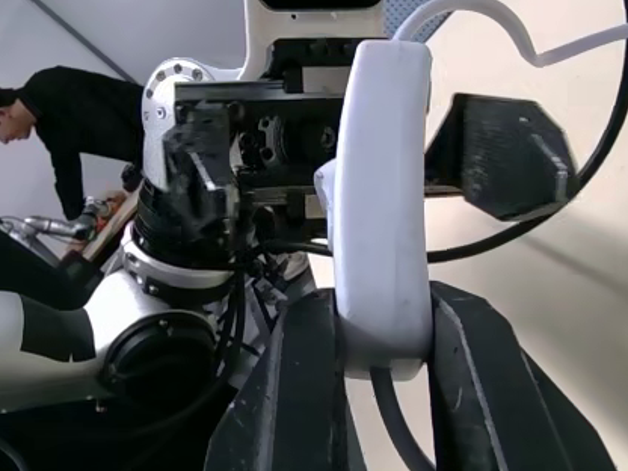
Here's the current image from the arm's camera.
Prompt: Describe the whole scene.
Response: Black gripper fingers hold a long white object, with a pale cable at its top and a dark one below it. Behind it is another robot arm in white and black, with a gripper of its own. At the left, a person in dark clothing leans forward in the background.

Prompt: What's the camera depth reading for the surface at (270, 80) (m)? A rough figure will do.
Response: 0.19 m.

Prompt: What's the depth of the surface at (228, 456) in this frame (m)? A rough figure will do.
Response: 0.06 m.

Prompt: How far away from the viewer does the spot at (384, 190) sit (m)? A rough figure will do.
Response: 0.09 m.

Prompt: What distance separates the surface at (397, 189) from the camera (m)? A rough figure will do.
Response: 0.09 m.

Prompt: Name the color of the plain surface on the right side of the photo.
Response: Cream or pale beige

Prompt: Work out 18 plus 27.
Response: 45

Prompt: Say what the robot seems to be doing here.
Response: Gripping a white object with cables

